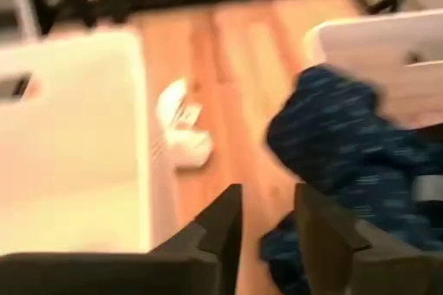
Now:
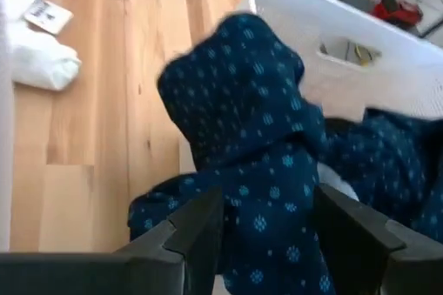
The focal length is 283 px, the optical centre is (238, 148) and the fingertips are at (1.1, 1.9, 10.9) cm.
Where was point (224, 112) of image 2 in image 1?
[316, 151]
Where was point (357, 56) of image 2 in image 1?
out of view
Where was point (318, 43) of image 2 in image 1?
[405, 56]
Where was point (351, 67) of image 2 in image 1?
out of view
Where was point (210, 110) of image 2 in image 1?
[305, 152]
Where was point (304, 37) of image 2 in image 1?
[390, 57]
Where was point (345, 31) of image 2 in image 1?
[439, 33]
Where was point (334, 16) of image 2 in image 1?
[417, 25]
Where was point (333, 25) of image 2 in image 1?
[423, 33]
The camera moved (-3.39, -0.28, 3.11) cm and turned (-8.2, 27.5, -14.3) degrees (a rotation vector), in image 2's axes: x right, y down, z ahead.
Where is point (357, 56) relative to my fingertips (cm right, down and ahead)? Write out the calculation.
Same point in image 1: out of view, so can't triangulate
Depth by eye: about 30.7 cm
Right of the camera = (x - centre x) * depth / focal length = (357 - 238) * 30.7 / 283 = 12.9 cm
Down from the camera = (y - centre y) * depth / focal length = (56 - 148) * 30.7 / 283 = -10.0 cm
From the fingertips = (right, down, depth) - fingertips = (12.9, -10.0, 30.7) - (1.1, 1.9, 10.9) = (11.8, -11.9, 19.8) cm
If I closed now, would that point be between the fingertips? no
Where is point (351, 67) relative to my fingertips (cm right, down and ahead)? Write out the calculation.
Same point in image 1: out of view, so can't triangulate
Depth by eye: about 31.5 cm
Right of the camera = (x - centre x) * depth / focal length = (351 - 238) * 31.5 / 283 = 12.6 cm
Down from the camera = (y - centre y) * depth / focal length = (67 - 148) * 31.5 / 283 = -9.0 cm
From the fingertips = (right, down, depth) - fingertips = (12.6, -9.0, 31.5) - (1.1, 1.9, 10.9) = (11.5, -10.9, 20.6) cm
If I closed now, would that point be between the fingertips? no
